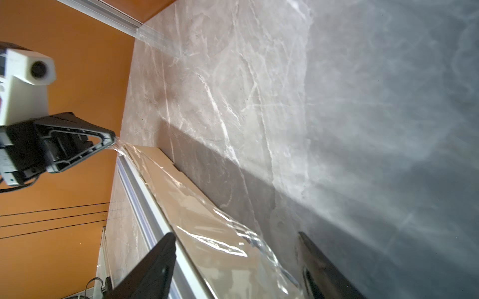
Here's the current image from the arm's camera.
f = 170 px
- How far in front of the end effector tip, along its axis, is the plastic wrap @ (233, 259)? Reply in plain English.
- Counting only the direction the gripper points, the plastic wrap @ (233, 259) is ahead of the jaw tips by 2.2 cm.
